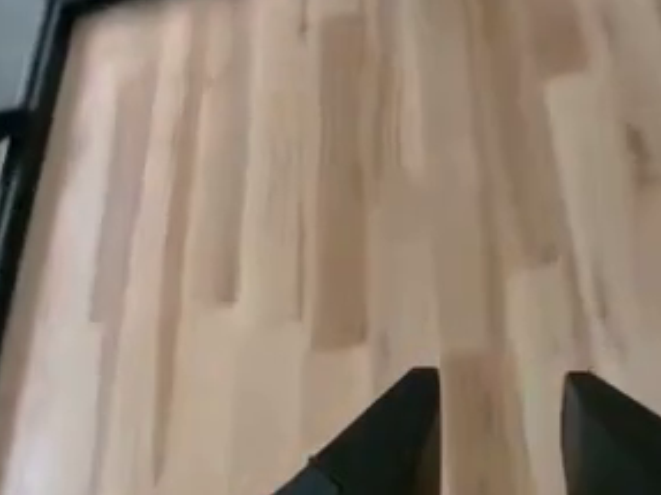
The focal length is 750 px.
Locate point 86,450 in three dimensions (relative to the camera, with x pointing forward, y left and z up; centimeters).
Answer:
(49.6, 15.3, -12.9)

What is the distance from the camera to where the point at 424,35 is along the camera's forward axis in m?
0.568

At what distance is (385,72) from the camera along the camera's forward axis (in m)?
0.564

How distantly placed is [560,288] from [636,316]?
4.7 cm

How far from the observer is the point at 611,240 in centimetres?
42.8

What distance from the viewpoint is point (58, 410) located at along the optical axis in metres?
0.520

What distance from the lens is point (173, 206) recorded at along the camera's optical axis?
574mm

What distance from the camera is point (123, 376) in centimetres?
51.4

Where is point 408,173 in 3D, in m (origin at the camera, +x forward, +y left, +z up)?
(0.509, -0.055, 0.050)

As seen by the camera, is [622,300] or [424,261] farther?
[424,261]

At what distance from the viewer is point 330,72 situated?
58.4 centimetres

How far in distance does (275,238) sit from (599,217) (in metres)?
0.218

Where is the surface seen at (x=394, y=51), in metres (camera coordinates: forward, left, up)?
(0.571, -0.050, 0.148)

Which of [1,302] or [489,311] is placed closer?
[489,311]

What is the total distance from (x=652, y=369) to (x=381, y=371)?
15.7 cm

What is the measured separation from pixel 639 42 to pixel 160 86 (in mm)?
382

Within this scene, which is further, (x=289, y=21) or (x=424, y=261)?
(x=289, y=21)

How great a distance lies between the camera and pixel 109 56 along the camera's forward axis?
0.693m

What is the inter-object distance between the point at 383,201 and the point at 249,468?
0.627 ft

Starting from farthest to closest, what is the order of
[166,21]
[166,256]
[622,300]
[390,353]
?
[166,21]
[166,256]
[390,353]
[622,300]

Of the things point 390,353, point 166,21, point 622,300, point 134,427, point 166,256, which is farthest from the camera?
point 166,21

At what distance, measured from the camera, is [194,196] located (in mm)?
572

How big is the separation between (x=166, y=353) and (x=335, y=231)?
5.38 inches
